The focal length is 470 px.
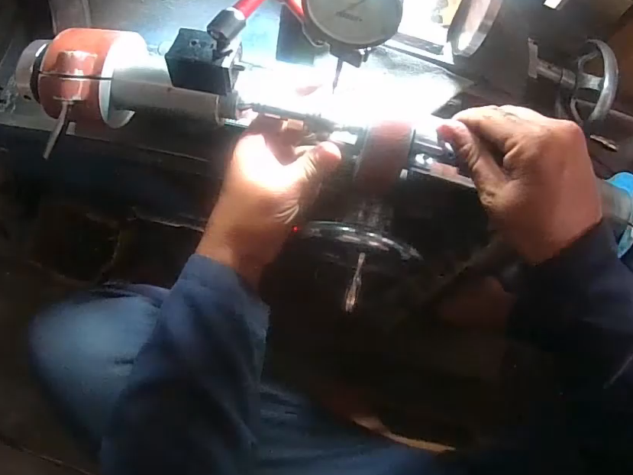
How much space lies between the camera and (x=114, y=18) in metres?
0.47

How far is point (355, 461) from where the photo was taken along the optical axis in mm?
447

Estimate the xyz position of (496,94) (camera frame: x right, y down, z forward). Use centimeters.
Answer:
(20.1, -16.3, 48.5)

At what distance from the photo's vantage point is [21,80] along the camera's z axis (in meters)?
0.33

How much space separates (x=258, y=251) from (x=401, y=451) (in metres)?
0.28

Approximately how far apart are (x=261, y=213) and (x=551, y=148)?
0.659ft

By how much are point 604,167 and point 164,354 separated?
122.0 centimetres

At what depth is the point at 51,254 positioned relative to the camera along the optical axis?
32.98 inches

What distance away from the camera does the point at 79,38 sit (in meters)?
0.31

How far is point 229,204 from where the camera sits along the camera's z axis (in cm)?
34.3

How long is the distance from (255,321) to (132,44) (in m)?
0.25

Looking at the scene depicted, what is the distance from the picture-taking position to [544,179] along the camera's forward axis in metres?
0.25

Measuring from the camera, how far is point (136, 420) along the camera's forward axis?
31.2 centimetres

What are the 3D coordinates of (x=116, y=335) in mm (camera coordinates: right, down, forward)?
(-168, 80, 363)

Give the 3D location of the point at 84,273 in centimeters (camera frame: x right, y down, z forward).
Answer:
(-45.0, 6.4, 83.3)

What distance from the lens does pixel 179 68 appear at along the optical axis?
0.30m
